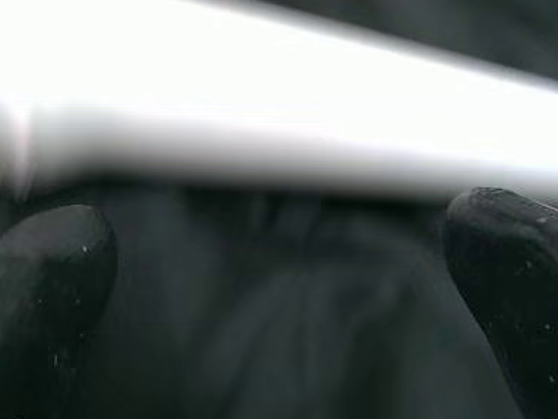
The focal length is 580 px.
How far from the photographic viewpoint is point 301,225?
14.8 centimetres

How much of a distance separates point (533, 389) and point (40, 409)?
6.2cm

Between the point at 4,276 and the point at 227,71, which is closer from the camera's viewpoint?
the point at 4,276

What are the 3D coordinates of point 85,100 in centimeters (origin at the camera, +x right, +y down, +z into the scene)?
(-3.5, -1.9, 10.0)

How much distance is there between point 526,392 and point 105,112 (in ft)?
0.263

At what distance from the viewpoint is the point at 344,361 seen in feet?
0.427

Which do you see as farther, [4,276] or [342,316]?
[342,316]

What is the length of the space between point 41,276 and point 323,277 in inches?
3.24

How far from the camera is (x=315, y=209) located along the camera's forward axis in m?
0.150

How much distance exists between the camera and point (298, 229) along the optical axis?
5.77 inches

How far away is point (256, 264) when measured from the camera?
13.6 centimetres

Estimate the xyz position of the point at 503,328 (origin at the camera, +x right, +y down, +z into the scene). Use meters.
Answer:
(0.032, 0.017, 0.086)

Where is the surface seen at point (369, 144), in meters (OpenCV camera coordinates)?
(0.020, -0.015, 0.131)

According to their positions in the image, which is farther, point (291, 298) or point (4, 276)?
point (291, 298)

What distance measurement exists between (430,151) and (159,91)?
0.218ft

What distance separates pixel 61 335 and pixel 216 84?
5.9cm

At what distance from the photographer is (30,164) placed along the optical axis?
0.108 meters

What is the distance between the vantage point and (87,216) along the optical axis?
0.278 feet

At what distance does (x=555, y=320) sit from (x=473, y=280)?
18 millimetres

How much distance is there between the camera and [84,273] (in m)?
0.080

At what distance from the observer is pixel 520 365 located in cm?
8.1
